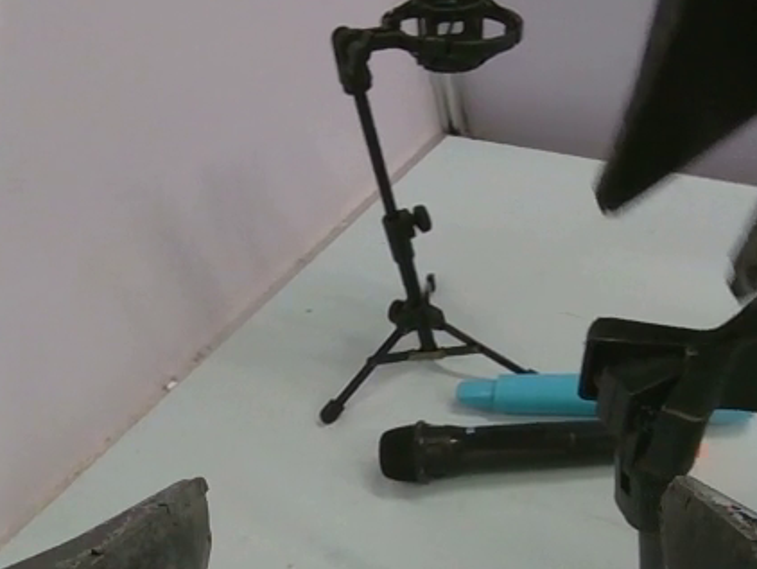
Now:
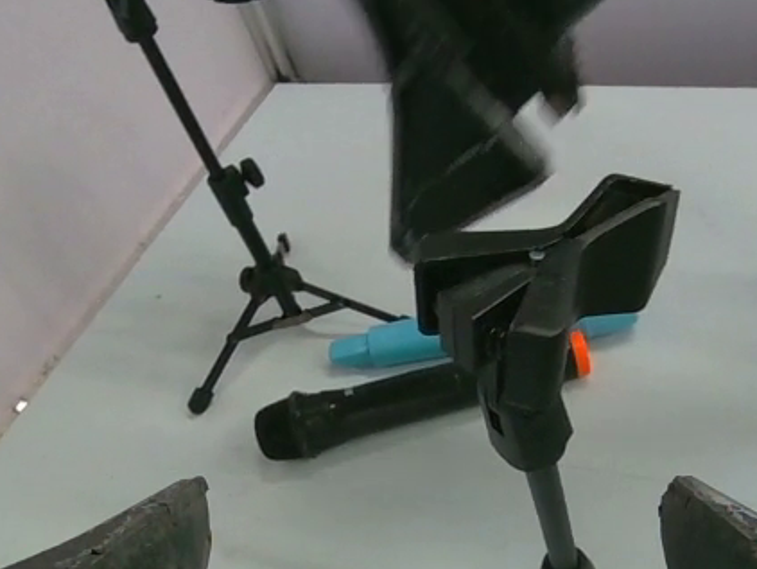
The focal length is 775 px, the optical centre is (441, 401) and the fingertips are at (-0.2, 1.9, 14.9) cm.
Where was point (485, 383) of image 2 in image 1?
[624, 448]
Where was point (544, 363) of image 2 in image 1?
[683, 440]
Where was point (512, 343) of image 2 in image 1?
[660, 420]
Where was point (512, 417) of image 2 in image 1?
[641, 480]
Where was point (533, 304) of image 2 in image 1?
[683, 391]
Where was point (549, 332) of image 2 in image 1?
[693, 417]
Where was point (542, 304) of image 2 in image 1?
[690, 393]
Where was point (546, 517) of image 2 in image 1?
out of view
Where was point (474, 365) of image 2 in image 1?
[622, 431]
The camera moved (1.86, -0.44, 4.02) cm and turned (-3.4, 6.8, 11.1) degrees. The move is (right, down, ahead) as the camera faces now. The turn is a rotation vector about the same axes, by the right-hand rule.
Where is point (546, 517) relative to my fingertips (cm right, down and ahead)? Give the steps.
Match in image 1: out of view, so can't triangulate
Depth by eye ≈ 28.1 cm
Right of the camera = (x - centre x) * depth / focal length = (546 - 441) * 28.1 / 775 = 3.8 cm
Down from the camera = (y - centre y) * depth / focal length = (517 - 401) * 28.1 / 775 = 4.2 cm
From the fingertips = (right, down, depth) - fingertips = (3.8, 4.2, 28.1) - (-0.2, 1.9, 14.9) = (4.0, 2.3, 13.2) cm
Between the fingers? no
